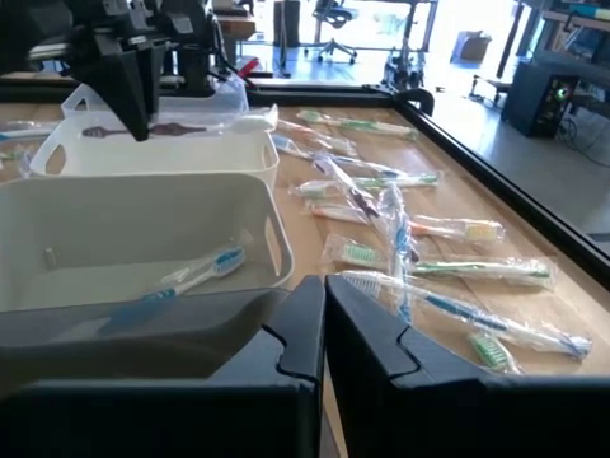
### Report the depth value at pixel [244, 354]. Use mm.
66 millimetres

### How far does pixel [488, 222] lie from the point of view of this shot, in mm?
427 millimetres

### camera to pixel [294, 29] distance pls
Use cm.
396.3 centimetres

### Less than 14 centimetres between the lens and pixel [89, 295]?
no

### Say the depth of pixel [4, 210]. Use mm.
281 millimetres

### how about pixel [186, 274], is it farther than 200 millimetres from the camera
yes

